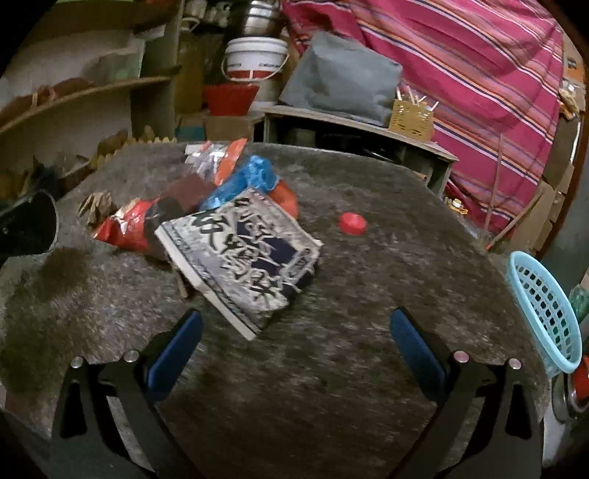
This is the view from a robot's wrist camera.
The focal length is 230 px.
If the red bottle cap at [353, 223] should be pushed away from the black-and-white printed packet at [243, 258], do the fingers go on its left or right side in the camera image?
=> left
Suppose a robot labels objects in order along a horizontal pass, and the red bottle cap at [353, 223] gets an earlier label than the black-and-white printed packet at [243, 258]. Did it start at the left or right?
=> right
